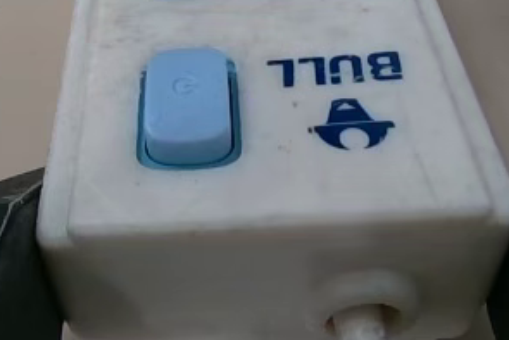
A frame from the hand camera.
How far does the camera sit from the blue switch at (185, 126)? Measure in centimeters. 8.1 cm
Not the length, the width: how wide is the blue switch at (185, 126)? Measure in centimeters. 1.1 cm
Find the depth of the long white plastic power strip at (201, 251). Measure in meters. 0.077 m
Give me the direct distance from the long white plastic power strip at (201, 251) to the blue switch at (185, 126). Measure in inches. 0.6 in
